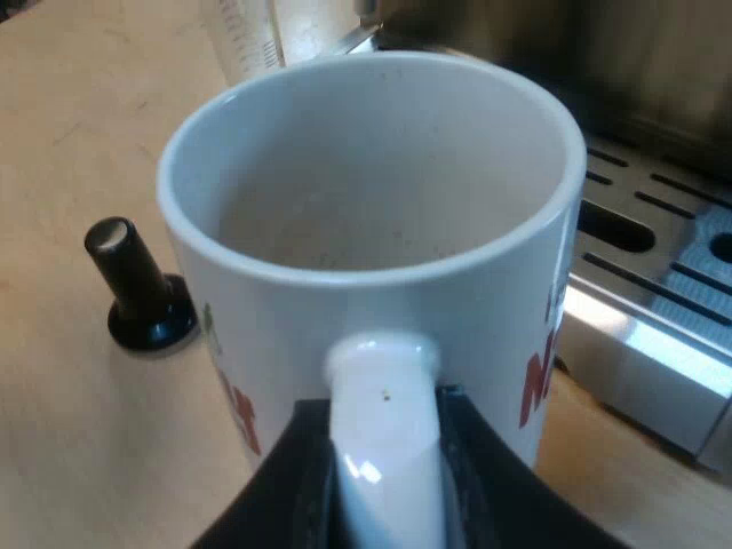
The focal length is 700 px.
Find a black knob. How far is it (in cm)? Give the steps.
Location: (135, 286)
Endpoints: (119, 216), (162, 355)
Size in pixels = √((162 - 119)² + (355 - 216)²) = 145 px
True size ≈ 7.7 cm
Depth = focal length · true size / size in pixels = 700 · 7.7 / 145 = 37.2 cm
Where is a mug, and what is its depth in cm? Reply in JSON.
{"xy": [366, 195], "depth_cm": 17.9}
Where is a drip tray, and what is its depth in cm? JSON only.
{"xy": [652, 286], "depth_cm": 30.5}
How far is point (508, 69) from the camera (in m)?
0.400
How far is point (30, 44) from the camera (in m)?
0.610
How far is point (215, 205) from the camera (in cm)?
15.1
